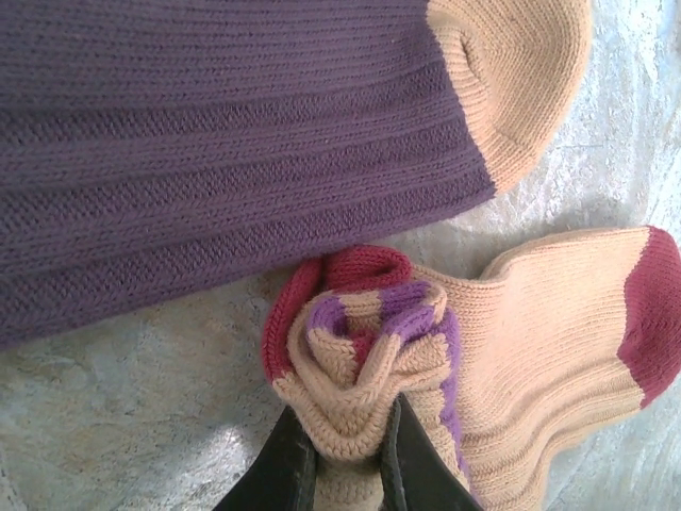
**Question:** From this vantage point, how far off is the point at (515, 191)? I need it in cm. Roughly is fine. Say it as you would aloud.
**Answer:** fourteen centimetres

**Question:** What's the camera's distance to the point at (65, 199)? I need it in cm. Roughly is fine. Say it as you would aloud.
**Answer:** seven centimetres

**Question:** How far would I have to move to get from the point at (515, 191) to the point at (65, 199) in a straight line? I need it in cm. Roughly is fine. Say it as you would aloud.
**Answer:** thirteen centimetres

**Question:** Estimate the camera's range to the point at (287, 350). I need it in cm. Roughly is fine. Say it as you would aloud.
**Answer:** nine centimetres

**Question:** Can you tell how far the point at (405, 216) is from the camera? I need it in cm. Roughly is fine. Say it as you would aloud.
**Answer:** ten centimetres

**Question:** what depth is the point at (518, 167) at
I need it in cm. Roughly is fine. Say it as you would aloud.
**Answer:** eleven centimetres

**Question:** How far off is the point at (458, 21) from whoever took this picture? I need it in cm. Roughly is fine. Say it as you would aloud.
**Answer:** ten centimetres

